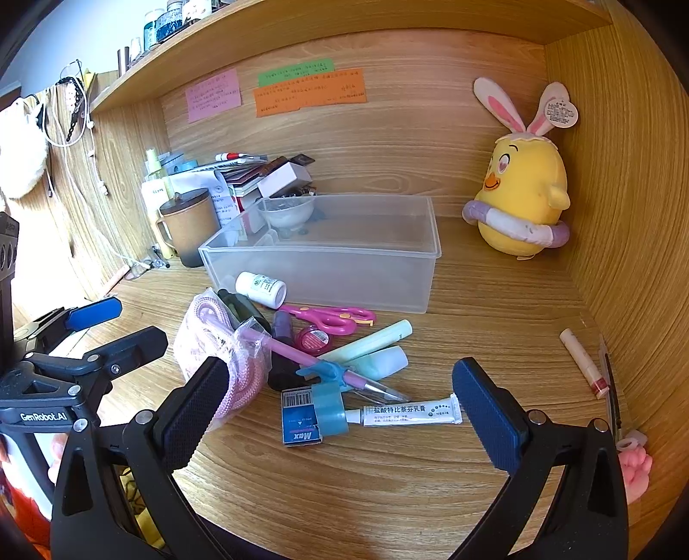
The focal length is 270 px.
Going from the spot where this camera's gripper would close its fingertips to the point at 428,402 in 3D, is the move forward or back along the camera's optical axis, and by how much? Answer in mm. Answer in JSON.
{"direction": "forward", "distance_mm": 47}

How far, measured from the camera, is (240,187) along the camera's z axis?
0.406m

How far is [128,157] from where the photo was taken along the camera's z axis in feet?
1.248

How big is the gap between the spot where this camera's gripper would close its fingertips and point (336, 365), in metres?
0.070

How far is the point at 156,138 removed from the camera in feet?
1.435

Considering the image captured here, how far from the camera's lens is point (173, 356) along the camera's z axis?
24.8cm

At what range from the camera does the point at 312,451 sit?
6.46 inches

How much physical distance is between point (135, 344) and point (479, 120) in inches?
19.75

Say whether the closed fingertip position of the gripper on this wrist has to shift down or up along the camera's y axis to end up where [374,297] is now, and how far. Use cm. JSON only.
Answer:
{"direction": "up", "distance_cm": 2.6}

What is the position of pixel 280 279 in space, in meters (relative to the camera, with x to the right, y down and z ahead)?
(-0.063, -0.007, 0.281)

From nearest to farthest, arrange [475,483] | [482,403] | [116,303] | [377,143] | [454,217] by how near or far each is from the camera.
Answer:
[482,403], [475,483], [116,303], [377,143], [454,217]

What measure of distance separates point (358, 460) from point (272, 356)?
0.350 feet

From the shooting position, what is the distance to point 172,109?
0.425 metres

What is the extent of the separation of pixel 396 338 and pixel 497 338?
4.05 inches

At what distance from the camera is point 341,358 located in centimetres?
21.9

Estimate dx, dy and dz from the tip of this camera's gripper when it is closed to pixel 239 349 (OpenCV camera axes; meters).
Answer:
(-0.073, 0.009, 0.050)

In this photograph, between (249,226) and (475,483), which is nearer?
(475,483)

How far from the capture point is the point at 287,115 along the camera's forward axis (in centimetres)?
40.9

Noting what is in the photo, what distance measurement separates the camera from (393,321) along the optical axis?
262 millimetres

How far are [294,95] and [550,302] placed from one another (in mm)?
509

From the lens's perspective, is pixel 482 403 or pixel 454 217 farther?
pixel 454 217

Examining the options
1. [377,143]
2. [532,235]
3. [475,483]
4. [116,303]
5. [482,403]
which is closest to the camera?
[482,403]

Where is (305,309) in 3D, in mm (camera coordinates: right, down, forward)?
(-35, 24, 270)

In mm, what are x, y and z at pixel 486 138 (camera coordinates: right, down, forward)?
(244, -246, 343)

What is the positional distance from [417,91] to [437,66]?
6.0 centimetres

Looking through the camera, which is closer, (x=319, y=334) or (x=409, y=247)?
(x=319, y=334)

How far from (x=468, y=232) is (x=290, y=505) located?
0.433 meters
